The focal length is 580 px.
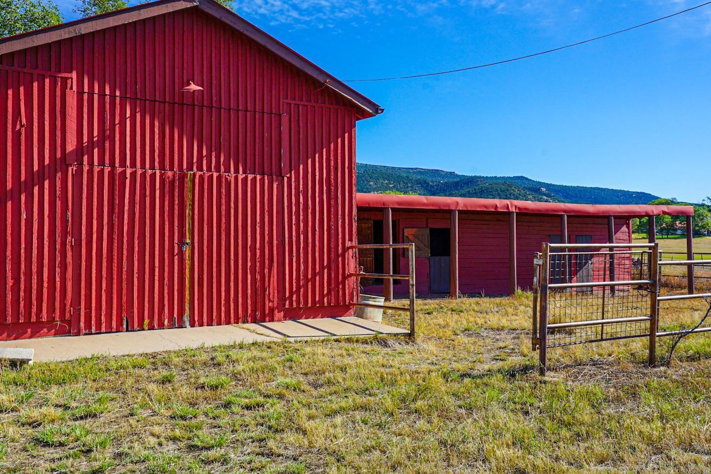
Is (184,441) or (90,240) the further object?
(90,240)

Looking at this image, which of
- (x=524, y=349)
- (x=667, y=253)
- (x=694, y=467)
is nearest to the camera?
(x=694, y=467)

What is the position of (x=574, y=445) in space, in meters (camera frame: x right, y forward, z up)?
(1.76, 4.70, -1.66)

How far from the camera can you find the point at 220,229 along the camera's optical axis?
388 inches

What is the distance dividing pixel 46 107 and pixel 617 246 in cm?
834

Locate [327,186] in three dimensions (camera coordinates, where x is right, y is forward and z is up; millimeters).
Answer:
(-533, 11005, 974)

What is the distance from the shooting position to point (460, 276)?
18723mm

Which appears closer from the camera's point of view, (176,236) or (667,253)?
(176,236)

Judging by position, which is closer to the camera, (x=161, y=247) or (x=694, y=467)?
(x=694, y=467)

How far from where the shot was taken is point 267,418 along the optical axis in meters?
5.42

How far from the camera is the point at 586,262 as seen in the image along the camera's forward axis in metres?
18.7

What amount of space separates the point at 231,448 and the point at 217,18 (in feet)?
25.2

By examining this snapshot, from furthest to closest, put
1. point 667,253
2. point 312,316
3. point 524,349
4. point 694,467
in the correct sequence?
point 667,253, point 312,316, point 524,349, point 694,467

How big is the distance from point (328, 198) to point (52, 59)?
201 inches

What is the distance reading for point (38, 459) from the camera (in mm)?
4508

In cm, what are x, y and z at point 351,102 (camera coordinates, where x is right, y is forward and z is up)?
(-8, 1115, 264)

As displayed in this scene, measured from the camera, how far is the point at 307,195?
35.3 ft

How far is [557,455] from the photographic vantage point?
4.49m

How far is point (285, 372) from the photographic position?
7.07m

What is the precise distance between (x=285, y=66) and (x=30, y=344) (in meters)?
6.21

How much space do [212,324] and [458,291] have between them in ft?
30.4

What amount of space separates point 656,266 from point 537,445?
3.72 m

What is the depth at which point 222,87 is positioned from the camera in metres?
9.96
